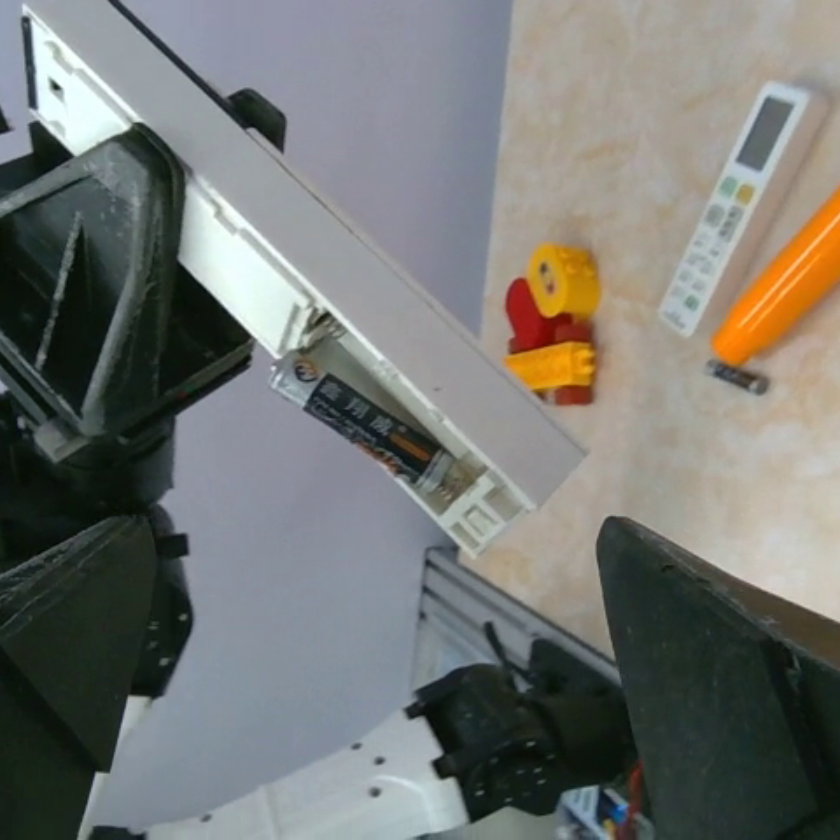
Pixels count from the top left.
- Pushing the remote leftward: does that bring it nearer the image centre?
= yes
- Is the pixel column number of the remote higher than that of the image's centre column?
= yes
